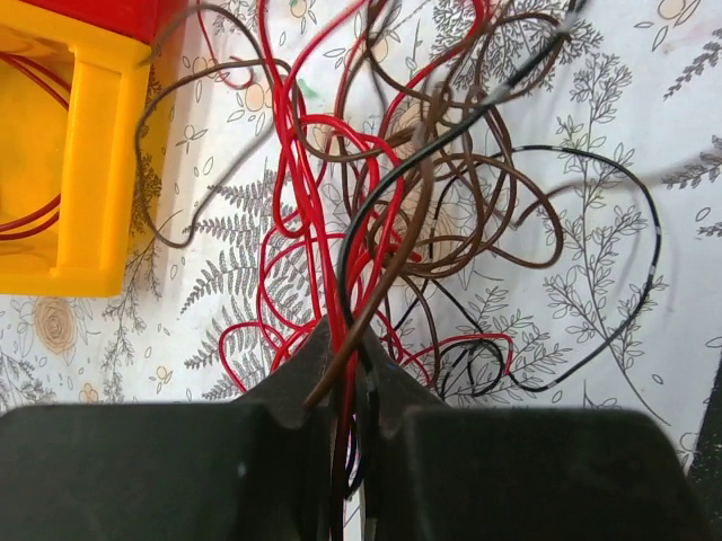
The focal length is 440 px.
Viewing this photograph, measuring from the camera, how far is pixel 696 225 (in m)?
0.14

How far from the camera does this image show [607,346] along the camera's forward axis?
0.16 meters

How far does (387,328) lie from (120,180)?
14.0cm

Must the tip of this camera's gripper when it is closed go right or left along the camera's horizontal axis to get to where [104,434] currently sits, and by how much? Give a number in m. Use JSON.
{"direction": "left", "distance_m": 0.017}

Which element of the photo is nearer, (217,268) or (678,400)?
(678,400)

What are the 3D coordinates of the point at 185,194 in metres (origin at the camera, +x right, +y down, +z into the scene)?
(-0.086, -0.041, 0.227)

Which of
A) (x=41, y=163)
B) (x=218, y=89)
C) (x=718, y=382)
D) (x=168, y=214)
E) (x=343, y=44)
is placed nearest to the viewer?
(x=718, y=382)

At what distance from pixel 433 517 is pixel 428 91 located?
0.546 feet

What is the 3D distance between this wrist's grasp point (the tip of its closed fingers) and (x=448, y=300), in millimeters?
51

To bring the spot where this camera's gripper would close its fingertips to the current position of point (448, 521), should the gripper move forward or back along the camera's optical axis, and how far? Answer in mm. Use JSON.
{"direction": "back", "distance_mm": 115}

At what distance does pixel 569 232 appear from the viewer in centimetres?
16.0

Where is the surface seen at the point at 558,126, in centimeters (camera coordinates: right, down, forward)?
(7.4, -5.3, 15.8)

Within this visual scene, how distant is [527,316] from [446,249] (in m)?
0.04

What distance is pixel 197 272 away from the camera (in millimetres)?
229

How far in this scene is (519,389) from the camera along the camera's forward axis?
173 mm

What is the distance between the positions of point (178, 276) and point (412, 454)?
8.52 inches

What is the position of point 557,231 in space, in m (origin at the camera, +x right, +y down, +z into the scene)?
(0.075, -0.016, 0.162)

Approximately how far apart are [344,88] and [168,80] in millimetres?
99

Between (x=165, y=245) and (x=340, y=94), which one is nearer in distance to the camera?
(x=340, y=94)

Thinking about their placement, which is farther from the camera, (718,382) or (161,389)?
(161,389)

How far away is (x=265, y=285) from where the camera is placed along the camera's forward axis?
0.701ft

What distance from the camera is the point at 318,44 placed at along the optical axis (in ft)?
0.62

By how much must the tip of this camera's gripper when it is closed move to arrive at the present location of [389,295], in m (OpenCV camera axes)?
(0.017, -0.009, 0.040)

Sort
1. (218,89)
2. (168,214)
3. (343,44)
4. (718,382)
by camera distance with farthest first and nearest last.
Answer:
1. (168,214)
2. (218,89)
3. (343,44)
4. (718,382)

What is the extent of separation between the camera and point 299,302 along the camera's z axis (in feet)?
0.68

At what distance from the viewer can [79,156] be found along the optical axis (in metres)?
0.19

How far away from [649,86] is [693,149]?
2.5 centimetres
